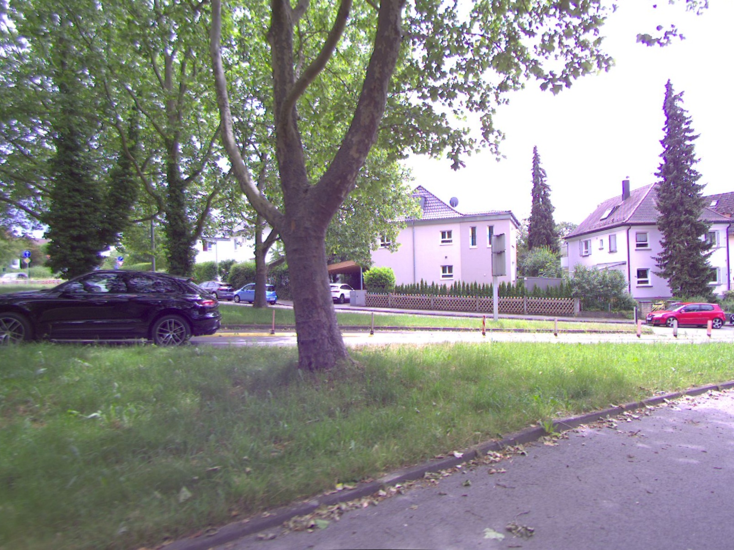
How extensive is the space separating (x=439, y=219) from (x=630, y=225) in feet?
49.3

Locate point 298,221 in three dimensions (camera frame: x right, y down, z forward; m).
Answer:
(-0.90, -0.69, 6.08)

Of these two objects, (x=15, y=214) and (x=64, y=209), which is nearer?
(x=64, y=209)

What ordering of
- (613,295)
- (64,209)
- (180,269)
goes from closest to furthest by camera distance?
(180,269) < (64,209) < (613,295)

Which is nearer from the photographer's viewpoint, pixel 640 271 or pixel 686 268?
pixel 686 268

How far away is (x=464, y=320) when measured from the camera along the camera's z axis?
730 inches

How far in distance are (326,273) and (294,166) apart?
4.81 ft

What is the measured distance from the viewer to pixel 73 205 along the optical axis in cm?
2166

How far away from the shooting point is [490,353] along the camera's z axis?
7897 mm

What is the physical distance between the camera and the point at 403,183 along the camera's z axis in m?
22.0

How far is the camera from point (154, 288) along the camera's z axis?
9.59m

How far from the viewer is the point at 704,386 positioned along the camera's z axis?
248 inches

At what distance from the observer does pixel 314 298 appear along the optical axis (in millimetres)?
6065

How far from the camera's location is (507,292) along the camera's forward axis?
32.0m

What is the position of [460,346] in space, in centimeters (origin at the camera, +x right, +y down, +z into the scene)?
(179, 130, 851)

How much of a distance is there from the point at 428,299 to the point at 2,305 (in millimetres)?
27152

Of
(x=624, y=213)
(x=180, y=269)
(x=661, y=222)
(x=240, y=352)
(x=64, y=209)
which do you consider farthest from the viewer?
(x=624, y=213)

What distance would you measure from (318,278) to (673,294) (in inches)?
1274

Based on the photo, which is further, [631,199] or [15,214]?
[631,199]

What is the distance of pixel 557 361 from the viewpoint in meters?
7.05

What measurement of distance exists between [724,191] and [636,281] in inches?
915

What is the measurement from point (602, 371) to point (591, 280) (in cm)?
2693

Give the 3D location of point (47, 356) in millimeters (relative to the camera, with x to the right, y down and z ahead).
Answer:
(-4744, 1166, 6913)
